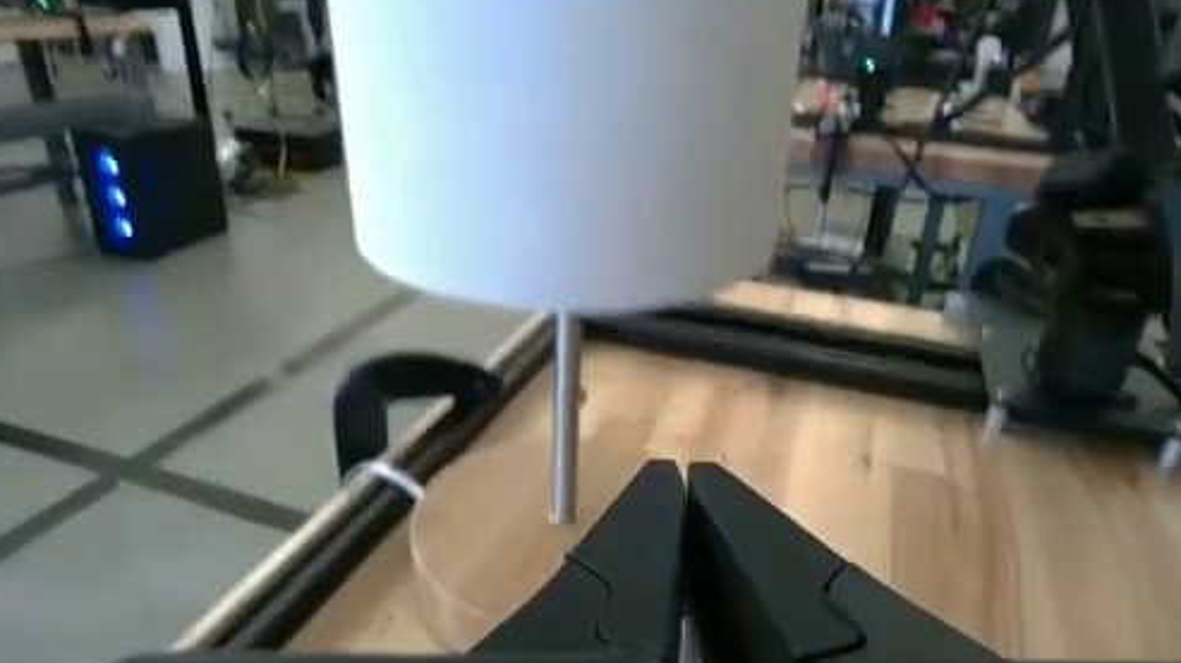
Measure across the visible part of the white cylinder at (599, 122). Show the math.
Physical size ≈ 14.3 cm
Edges: (343, 122), (786, 122)
Size in pixels = 786 - 343 = 443 px
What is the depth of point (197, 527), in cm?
177.1
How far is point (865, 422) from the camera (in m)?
0.530
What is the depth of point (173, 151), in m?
3.335
